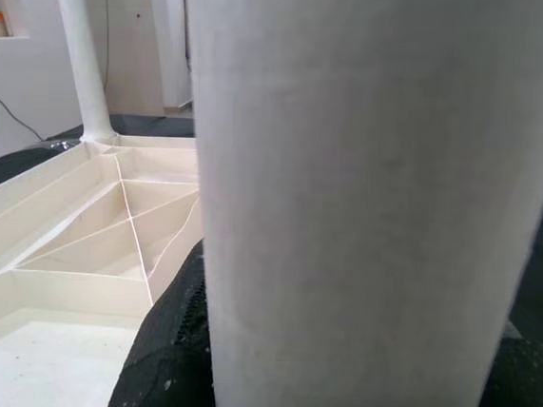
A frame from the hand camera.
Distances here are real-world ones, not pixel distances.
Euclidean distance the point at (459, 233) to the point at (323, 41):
3 centimeters
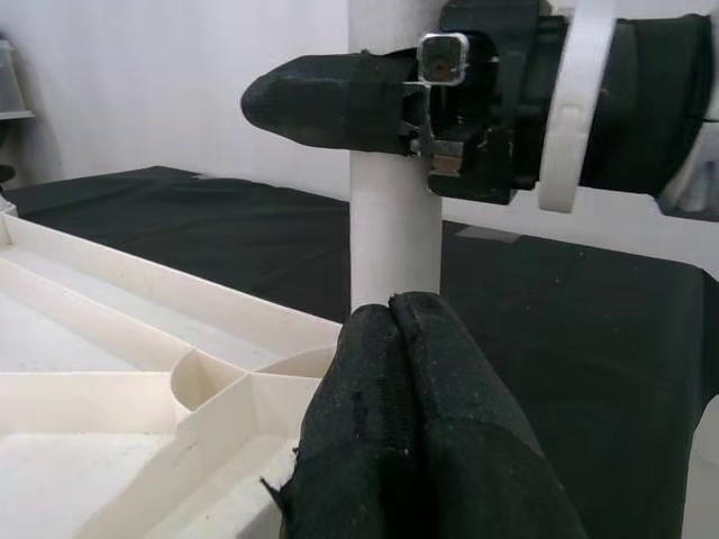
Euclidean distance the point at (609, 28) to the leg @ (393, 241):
10 centimeters
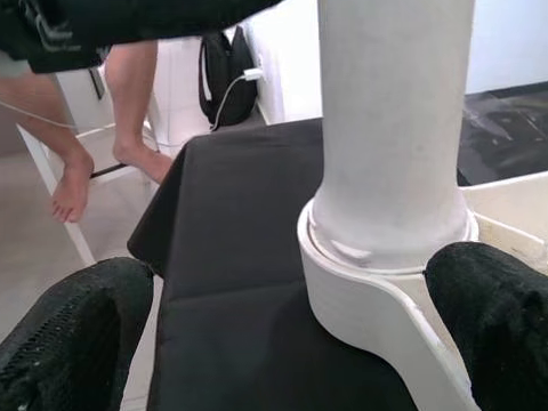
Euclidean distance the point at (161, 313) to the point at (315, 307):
11 centimeters
